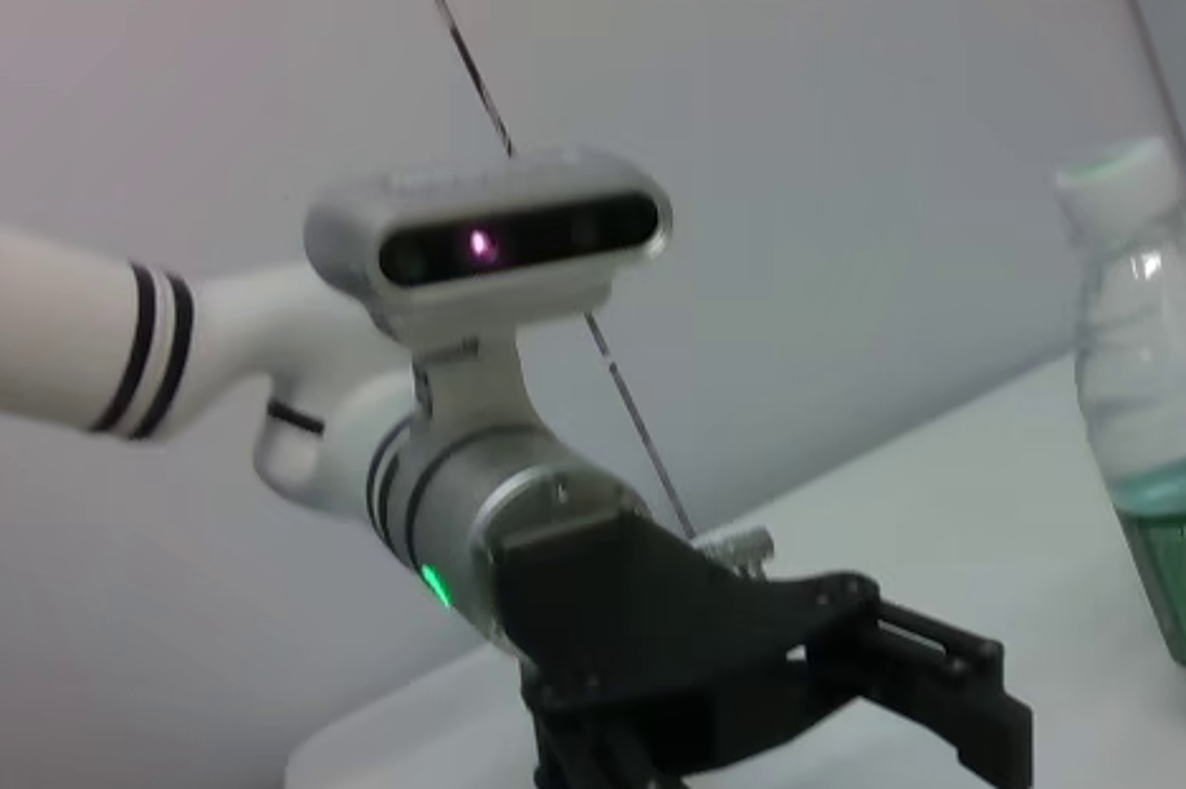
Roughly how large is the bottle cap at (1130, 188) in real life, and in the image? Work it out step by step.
Actual size ≈ 3.0 cm
Endpoints: (1069, 215), (1178, 168)
Apparent size = √((1178 − 1069)² + (215 − 168)²) = 119 px
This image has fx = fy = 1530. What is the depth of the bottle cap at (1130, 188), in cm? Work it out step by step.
Distance = focal length × actual size ÷ apparent size = 1530 × 3.0 ÷ 119 = 38.6 cm
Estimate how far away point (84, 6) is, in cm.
72.6
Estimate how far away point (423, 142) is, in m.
0.785
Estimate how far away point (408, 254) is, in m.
0.358
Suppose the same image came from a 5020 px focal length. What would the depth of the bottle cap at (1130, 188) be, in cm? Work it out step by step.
Distance = focal length × actual size ÷ apparent size = 5020 × 3.0 ÷ 119 = 126.6 cm
